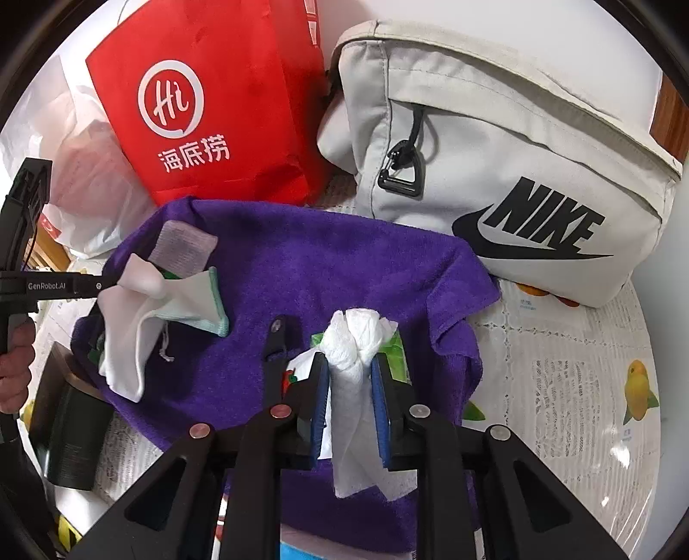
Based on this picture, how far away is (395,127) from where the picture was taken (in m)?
0.16

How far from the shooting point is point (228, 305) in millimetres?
205

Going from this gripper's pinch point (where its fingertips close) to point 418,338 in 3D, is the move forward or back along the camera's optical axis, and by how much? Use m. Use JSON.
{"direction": "forward", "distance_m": 0.045}

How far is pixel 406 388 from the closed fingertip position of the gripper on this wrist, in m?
0.04

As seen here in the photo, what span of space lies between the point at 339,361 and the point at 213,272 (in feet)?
0.51

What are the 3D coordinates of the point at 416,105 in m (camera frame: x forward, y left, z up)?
(0.136, -0.043, 0.120)

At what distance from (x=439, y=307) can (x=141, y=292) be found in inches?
8.38

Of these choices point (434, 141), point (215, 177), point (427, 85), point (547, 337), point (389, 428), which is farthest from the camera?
point (215, 177)

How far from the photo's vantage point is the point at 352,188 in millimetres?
286

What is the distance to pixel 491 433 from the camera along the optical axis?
6.2 centimetres

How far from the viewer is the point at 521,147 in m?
0.12

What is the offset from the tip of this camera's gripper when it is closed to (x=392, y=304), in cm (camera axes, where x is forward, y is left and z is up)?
(6.1, -3.0, 2.8)

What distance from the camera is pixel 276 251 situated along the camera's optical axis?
230mm

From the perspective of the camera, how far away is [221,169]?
0.714 feet

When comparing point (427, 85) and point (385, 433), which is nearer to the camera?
point (385, 433)

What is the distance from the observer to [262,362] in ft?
0.58

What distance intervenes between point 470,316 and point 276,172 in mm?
209

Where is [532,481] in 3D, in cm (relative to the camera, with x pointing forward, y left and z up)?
(4.3, -4.8, -4.9)

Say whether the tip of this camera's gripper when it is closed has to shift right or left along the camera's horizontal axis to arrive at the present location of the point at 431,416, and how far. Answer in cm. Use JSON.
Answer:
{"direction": "right", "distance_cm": 2.4}

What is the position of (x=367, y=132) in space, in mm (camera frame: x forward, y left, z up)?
(175, -13, 121)

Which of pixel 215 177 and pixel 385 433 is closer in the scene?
pixel 385 433

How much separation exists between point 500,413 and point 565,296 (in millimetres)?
129

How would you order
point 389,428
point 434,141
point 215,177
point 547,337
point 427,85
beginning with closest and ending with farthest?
point 389,428, point 427,85, point 434,141, point 547,337, point 215,177

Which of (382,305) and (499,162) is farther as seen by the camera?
(382,305)

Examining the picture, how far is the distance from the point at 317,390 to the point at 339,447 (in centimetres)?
3.7

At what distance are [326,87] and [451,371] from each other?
281mm

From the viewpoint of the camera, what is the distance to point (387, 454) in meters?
0.06
